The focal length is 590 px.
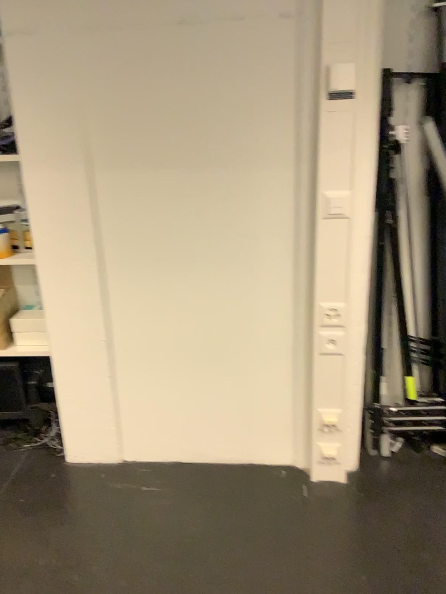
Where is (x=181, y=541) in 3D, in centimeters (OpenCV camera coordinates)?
(-14, 84, 204)

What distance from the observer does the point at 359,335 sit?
2.08 m

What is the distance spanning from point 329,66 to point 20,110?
104 centimetres

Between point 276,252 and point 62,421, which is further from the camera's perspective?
point 62,421

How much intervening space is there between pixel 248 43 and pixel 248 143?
1.01ft

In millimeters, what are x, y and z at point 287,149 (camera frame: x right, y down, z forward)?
(213, -491, 1967)

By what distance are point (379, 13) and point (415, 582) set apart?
5.72 feet

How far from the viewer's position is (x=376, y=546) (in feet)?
6.53

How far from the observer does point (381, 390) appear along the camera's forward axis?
260cm

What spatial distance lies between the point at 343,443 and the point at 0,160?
67.4 inches

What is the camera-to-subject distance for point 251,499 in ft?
7.33

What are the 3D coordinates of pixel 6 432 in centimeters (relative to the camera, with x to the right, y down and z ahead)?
(-100, 62, 268)

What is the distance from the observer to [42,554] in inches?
78.0

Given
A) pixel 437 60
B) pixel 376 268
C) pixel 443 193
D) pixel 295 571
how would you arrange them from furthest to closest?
pixel 376 268, pixel 443 193, pixel 437 60, pixel 295 571

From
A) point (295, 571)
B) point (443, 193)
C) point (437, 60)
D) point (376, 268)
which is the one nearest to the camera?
point (295, 571)

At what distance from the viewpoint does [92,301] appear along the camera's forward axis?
2.22m

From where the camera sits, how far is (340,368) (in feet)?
7.22

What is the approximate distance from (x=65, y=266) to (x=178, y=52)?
2.80 feet

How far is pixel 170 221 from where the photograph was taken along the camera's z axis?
2102 mm

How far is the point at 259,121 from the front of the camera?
6.41 feet

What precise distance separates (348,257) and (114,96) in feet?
3.12

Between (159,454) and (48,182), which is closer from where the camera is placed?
(48,182)
